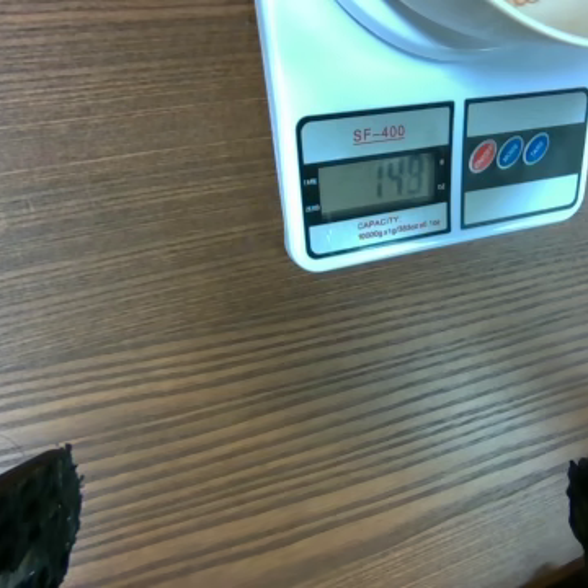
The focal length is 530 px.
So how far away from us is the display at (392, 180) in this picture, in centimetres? Looks like 21.6 cm.
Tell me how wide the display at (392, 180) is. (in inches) Around 0.7 in across.
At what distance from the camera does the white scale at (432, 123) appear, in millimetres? It's roughly 213 mm from the lens.
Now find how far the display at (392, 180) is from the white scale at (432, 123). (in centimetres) Estimated: 2.8 cm.
